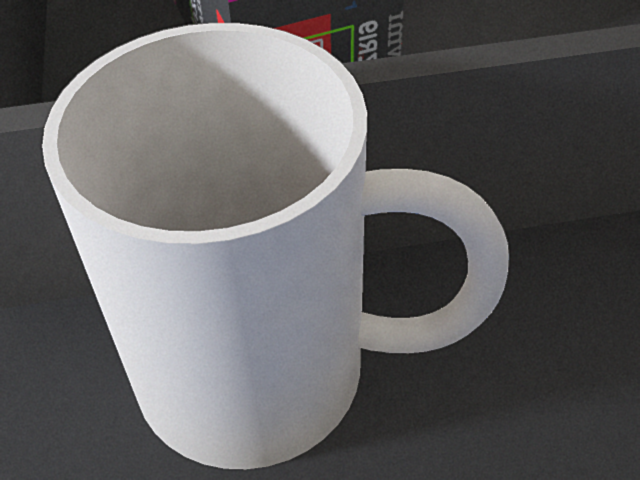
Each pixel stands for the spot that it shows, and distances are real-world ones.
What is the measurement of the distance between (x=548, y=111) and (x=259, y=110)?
0.091 metres

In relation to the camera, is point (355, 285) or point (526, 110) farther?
point (526, 110)

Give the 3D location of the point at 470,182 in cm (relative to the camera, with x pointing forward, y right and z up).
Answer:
(26.9, 4.9, 1.9)

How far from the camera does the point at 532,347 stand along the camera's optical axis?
261 millimetres

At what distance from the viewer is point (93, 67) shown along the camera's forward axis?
0.637 feet

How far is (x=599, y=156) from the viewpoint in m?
0.271

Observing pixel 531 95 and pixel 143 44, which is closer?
pixel 143 44

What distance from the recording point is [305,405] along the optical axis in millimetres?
220

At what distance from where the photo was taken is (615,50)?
237 mm

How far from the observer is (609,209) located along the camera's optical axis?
0.962 ft

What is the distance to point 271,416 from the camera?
216 mm

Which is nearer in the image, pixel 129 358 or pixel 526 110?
pixel 129 358

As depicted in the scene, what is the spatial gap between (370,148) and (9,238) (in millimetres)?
113

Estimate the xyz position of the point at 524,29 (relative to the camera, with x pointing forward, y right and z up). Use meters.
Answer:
(0.362, 0.090, 0.092)

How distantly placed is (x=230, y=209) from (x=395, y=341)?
2.55 inches

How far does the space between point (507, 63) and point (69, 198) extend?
0.130 meters

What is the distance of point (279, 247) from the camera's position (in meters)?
0.167
